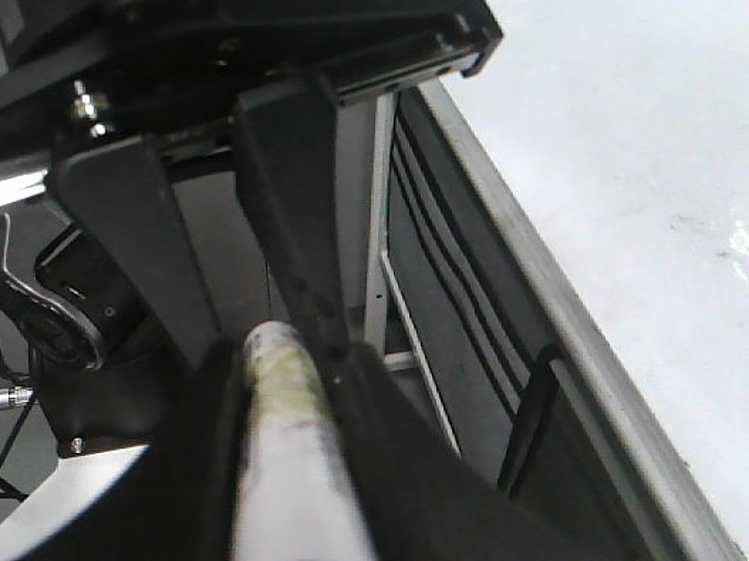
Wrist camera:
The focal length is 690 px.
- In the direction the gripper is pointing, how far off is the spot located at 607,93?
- 13.4 in
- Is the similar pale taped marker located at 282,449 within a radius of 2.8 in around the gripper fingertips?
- yes
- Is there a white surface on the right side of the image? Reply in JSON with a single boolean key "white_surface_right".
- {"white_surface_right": true}
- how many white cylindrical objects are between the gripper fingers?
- There is one.
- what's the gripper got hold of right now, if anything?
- It has a pale, rod-shaped object with a yellowish band near its tip between its black fingers.
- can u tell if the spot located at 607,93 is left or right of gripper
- right
